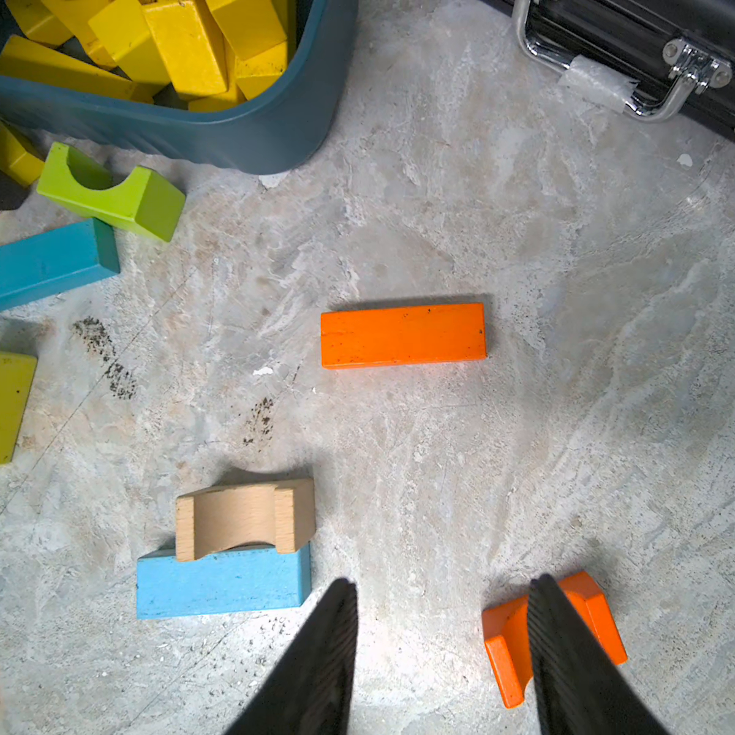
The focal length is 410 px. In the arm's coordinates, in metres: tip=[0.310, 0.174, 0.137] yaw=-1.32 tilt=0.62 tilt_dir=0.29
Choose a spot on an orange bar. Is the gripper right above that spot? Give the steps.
Orange bar: at (412, 335)
Where the gripper would land: (436, 502)
Offset right in the picture: about -0.015 m
Offset up in the picture: about 0.084 m
Picture right, in the arm's axes = (cos(yaw), sin(yaw)) = (cos(-1.32), sin(-1.32)) = (0.248, -0.969)
Picture up, in the arm's axes = (-sin(yaw), cos(yaw)) = (0.969, 0.248)
Move = offset right * picture right + offset up * picture up = -0.015 * (0.248, -0.969) + 0.084 * (0.969, 0.248) = (0.078, 0.035) m
Goal = tip + move = (0.310, 0.174) + (0.078, 0.035) = (0.388, 0.209) m
Distance to move = sqrt(0.078^2 + 0.035^2) = 0.085 m
Lined up (within 0.02 m)? 0.085 >= 0.02, so no
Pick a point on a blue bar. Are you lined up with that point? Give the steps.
Blue bar: at (65, 258)
Where the gripper would land: (436, 502)
Offset right in the picture: about -0.214 m
Offset up in the picture: about 0.124 m
Picture right, in the arm's axes = (cos(yaw), sin(yaw)) = (cos(-1.32), sin(-1.32)) = (0.248, -0.969)
Picture up, in the arm's axes = (-sin(yaw), cos(yaw)) = (0.969, 0.248)
Move = offset right * picture right + offset up * picture up = -0.214 * (0.248, -0.969) + 0.124 * (0.969, 0.248) = (0.067, 0.238) m
Goal = tip + move = (0.310, 0.174) + (0.067, 0.238) = (0.377, 0.412) m
Distance to move = sqrt(0.067^2 + 0.238^2) = 0.247 m
Lined up (within 0.02 m)? 0.247 >= 0.02, so no
